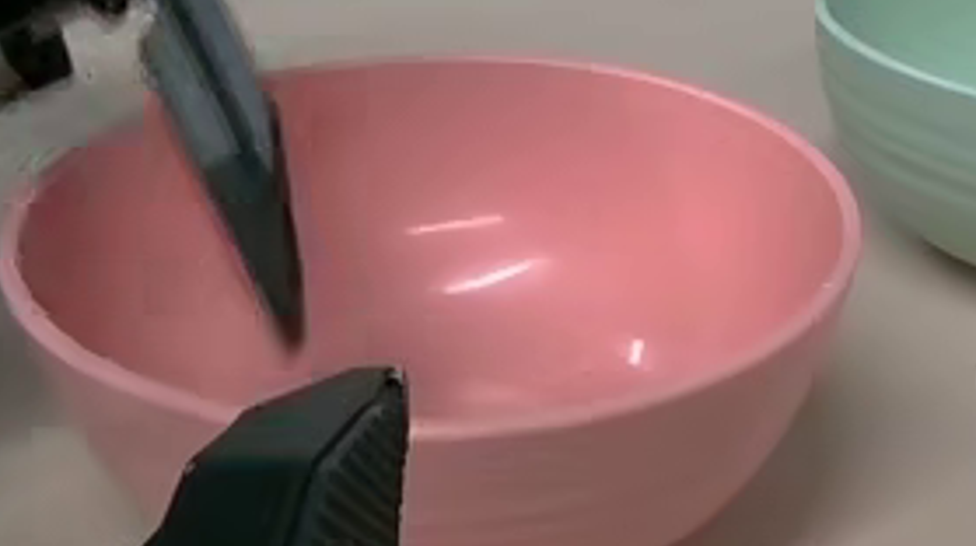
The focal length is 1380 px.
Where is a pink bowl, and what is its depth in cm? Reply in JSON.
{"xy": [596, 260], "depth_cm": 26.8}
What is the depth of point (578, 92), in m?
0.267
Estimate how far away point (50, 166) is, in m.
0.227
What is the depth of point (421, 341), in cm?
26.0
